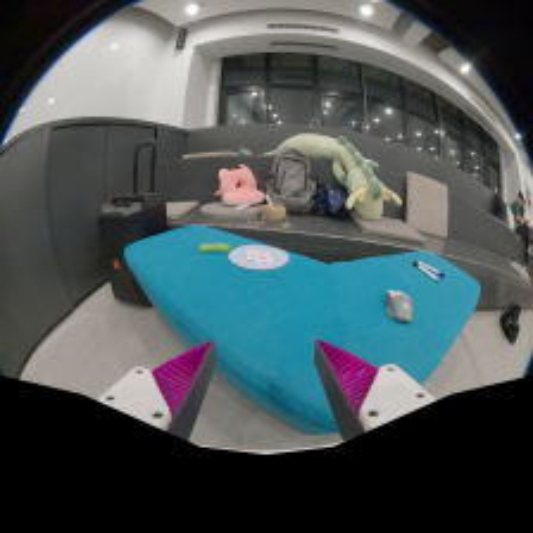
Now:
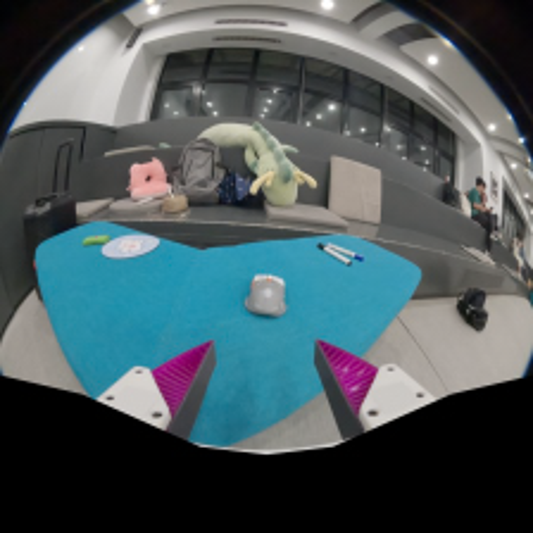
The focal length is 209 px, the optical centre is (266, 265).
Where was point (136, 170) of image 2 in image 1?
[226, 175]
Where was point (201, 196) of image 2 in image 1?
[296, 206]
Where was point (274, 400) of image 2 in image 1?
[418, 375]
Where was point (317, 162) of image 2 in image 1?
[394, 177]
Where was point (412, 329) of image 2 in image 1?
[467, 338]
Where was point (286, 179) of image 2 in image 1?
[376, 196]
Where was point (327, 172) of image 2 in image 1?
[403, 187]
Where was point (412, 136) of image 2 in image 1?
[464, 145]
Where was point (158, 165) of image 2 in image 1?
[247, 172]
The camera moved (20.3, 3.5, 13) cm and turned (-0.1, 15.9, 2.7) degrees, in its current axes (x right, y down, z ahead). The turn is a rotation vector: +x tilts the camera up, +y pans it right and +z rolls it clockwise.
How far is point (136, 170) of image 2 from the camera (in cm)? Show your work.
Match in image 1: (226, 175)
Lens distortion: too large to triangulate
Depth by eye ≈ 108.9 cm
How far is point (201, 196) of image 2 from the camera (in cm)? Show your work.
Match in image 1: (296, 206)
Lens distortion: too large to triangulate
Depth by eye ≈ 116.2 cm
